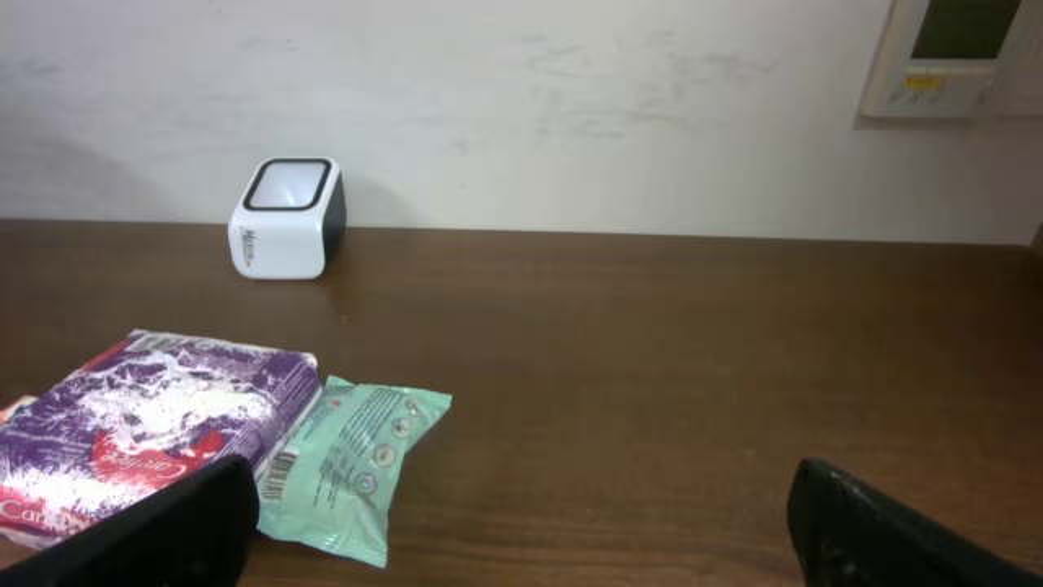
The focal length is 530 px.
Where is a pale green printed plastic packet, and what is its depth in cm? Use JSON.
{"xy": [331, 475], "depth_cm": 26.0}
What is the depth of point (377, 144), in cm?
58.5
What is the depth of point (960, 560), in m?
0.060
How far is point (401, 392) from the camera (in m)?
0.327
